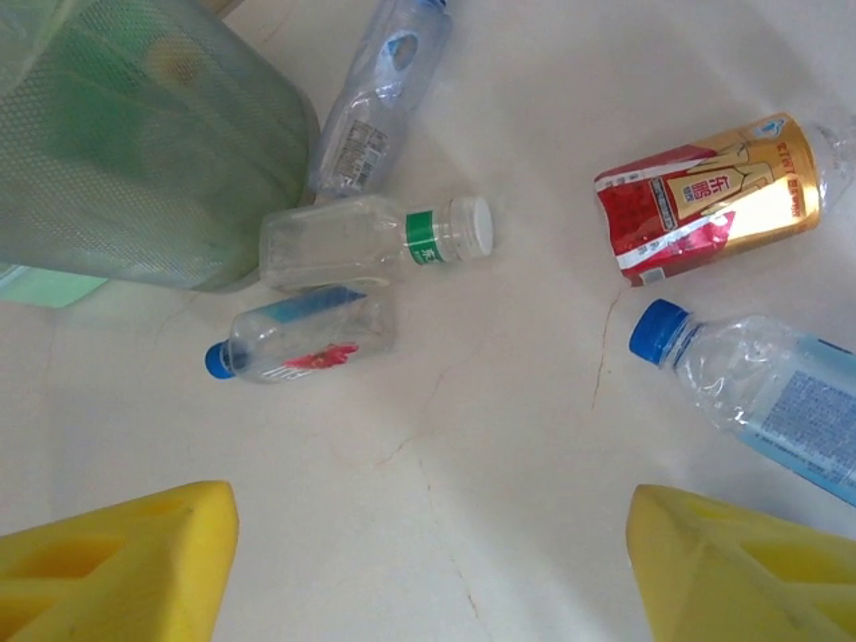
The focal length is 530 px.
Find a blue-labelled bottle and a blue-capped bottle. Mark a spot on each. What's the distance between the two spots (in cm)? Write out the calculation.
Blue-labelled bottle: pixel (763, 388), depth: about 22.2 cm
Blue-capped bottle: pixel (301, 339), depth: about 35.8 cm
Gap across the image: about 22.9 cm
Depth gap = 35.8 - 22.2 = 13.6 cm
Distance = sqrt(gap across the image^2 + depth gap^2) = sqrt(22.9^2 + 13.6^2) = 26.6 cm
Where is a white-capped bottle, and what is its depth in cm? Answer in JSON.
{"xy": [376, 241], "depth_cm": 34.2}
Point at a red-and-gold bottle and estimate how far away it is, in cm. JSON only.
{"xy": [709, 194], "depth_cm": 24.0}
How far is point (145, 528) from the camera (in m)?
0.072
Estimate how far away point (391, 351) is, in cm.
38.2
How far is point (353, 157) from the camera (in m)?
0.366
